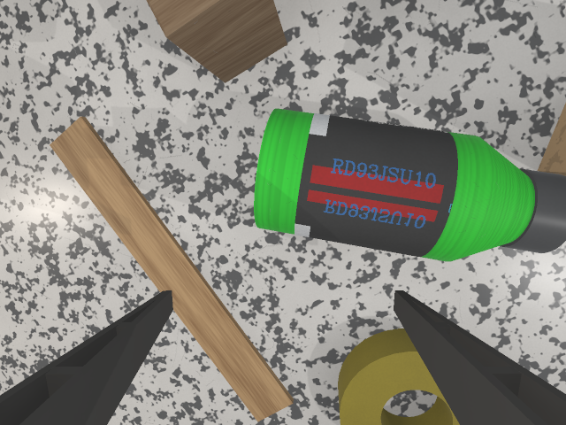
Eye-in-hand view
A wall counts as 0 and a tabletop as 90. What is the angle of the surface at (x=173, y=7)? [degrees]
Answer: ~90 deg
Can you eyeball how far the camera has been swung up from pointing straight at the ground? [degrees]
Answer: ~12 deg
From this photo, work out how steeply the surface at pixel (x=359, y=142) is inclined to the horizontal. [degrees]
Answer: ~37 deg
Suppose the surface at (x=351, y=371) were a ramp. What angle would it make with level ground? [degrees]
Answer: ~90 deg
